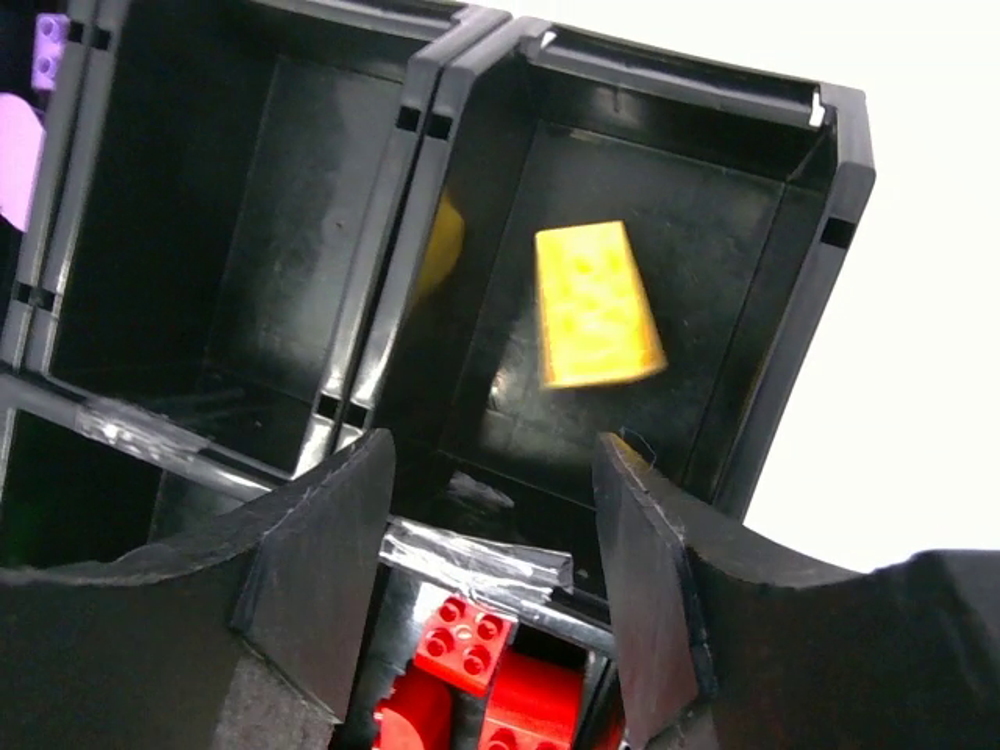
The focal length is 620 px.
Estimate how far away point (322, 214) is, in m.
0.267
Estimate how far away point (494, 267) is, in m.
0.250
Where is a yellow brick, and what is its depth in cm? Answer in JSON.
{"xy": [599, 328], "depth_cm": 21.2}
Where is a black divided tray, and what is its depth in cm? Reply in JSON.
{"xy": [247, 136], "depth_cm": 26.4}
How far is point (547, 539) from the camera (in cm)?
20.5
